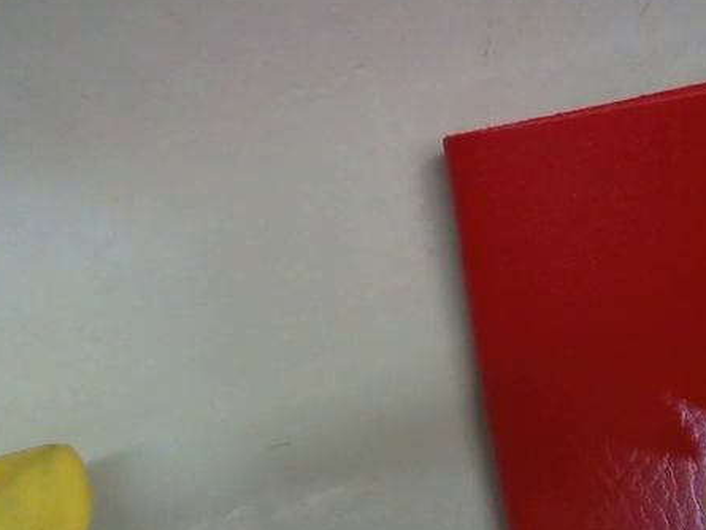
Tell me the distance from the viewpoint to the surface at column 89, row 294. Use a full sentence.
The range from the camera to the surface at column 89, row 294 is 0.108 m.
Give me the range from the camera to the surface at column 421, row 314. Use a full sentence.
The distance between the camera and the surface at column 421, row 314 comes out to 0.118 m.
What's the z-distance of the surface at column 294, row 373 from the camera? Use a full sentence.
Measured from the camera, the surface at column 294, row 373 is 0.115 m away.
